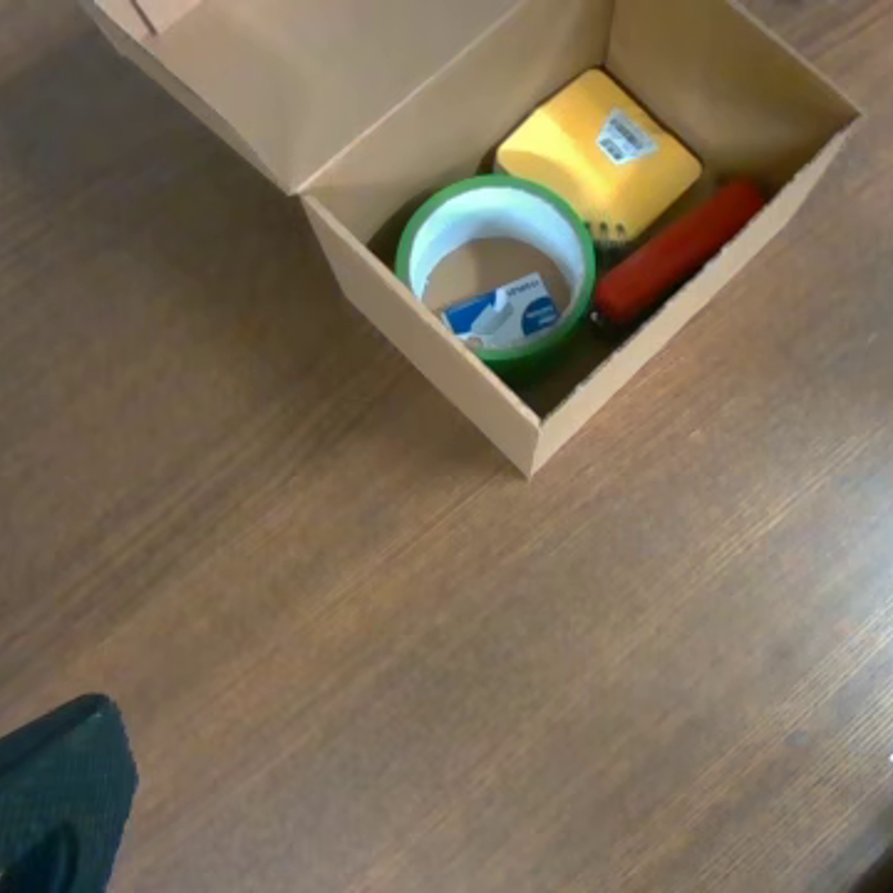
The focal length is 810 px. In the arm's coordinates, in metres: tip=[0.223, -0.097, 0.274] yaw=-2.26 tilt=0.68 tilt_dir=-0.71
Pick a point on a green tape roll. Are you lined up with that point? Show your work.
Green tape roll: pixel (494, 207)
Spot straight below the gripper: (521, 658)
Error right in the image ~ -0.014 m
Error up in the image ~ 0.211 m
Image right, in the arm's axes = (cos(yaw), sin(yaw)) = (cos(-2.26), sin(-2.26)) = (-0.636, -0.772)
Image up, in the arm's axes = (-sin(yaw), cos(yaw)) = (0.772, -0.636)
Move = error right * image right + error up * image up = -0.014 * (-0.636, -0.772) + 0.211 * (0.772, -0.636) = (0.172, -0.123) m
New position = tip + move = (0.223, -0.097) + (0.172, -0.123) = (0.395, -0.220) m
Length of the move = sqrt(0.172**2 + (-0.123)**2) = 0.211 m
Lined up (within 0.02 m)? 0.211 >= 0.02, so no
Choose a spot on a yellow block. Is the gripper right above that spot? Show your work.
Yellow block: pixel (589, 147)
Spot straight below the gripper: (521, 658)
Error right in the image ~ 0.032 m
Error up in the image ~ 0.251 m
Image right, in the arm's axes = (cos(yaw), sin(yaw)) = (cos(-2.26), sin(-2.26)) = (-0.636, -0.772)
Image up, in the arm's axes = (-sin(yaw), cos(yaw)) = (0.772, -0.636)
Move = error right * image right + error up * image up = 0.032 * (-0.636, -0.772) + 0.251 * (0.772, -0.636) = (0.173, -0.184) m
New position = tip + move = (0.223, -0.097) + (0.173, -0.184) = (0.396, -0.281) m
Length of the move = sqrt(0.173**2 + (-0.184)**2) = 0.253 m
Lined up (within 0.02 m)? 0.253 >= 0.02, so no
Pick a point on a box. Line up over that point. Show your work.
Box: pixel (368, 95)
Spot straight below the gripper: (521, 658)
Error right in the image ~ -0.064 m
Error up in the image ~ 0.224 m
Image right, in the arm's axes = (cos(yaw), sin(yaw)) = (cos(-2.26), sin(-2.26)) = (-0.636, -0.772)
Image up, in the arm's axes = (-sin(yaw), cos(yaw)) = (0.772, -0.636)
Move = error right * image right + error up * image up = -0.064 * (-0.636, -0.772) + 0.224 * (0.772, -0.636) = (0.214, -0.093) m
New position = tip + move = (0.223, -0.097) + (0.214, -0.093) = (0.437, -0.190) m
Length of the move = sqrt(0.214**2 + (-0.093)**2) = 0.233 m
Already lined up (within 0.02 m)? 0.233 >= 0.02, so no
